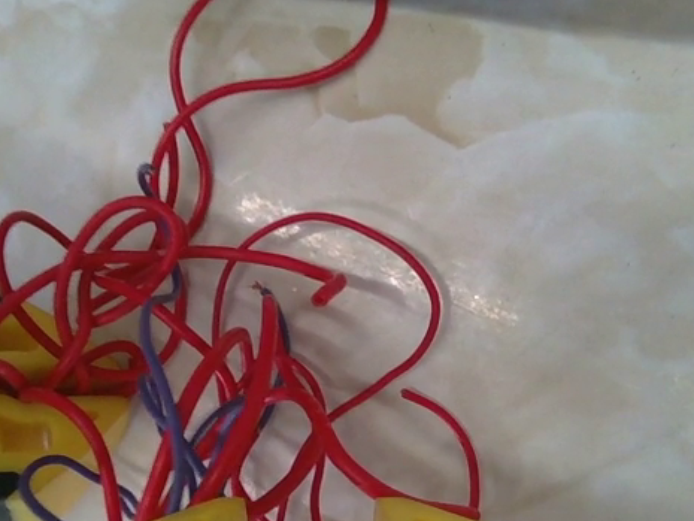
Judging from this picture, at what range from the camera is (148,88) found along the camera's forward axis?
0.159m

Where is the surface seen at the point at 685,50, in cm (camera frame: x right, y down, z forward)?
(6.3, -3.9, 11.6)

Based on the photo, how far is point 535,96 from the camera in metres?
0.124

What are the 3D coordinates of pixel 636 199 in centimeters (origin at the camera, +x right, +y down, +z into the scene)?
(5.5, -1.1, 11.6)

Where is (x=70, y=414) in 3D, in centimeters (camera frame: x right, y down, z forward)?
(-5.8, 3.2, 11.8)

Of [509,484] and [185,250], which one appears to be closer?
[509,484]

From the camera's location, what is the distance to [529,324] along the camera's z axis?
120 mm

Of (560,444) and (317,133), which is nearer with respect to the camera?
(560,444)

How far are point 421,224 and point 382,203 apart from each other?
0.010 meters

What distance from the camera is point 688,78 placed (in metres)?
0.115

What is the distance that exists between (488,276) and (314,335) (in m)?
0.041

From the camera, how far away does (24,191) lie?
0.173 metres

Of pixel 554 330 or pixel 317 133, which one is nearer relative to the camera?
pixel 554 330

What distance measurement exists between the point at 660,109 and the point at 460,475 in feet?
0.267

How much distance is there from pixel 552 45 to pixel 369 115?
0.040 metres

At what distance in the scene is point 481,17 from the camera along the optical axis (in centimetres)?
13.0

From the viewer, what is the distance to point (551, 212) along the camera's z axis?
0.397 ft

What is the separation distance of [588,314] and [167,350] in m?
0.099

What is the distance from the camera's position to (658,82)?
0.383 feet

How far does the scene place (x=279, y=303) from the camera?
0.457 feet

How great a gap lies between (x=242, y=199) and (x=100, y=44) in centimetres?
6.7
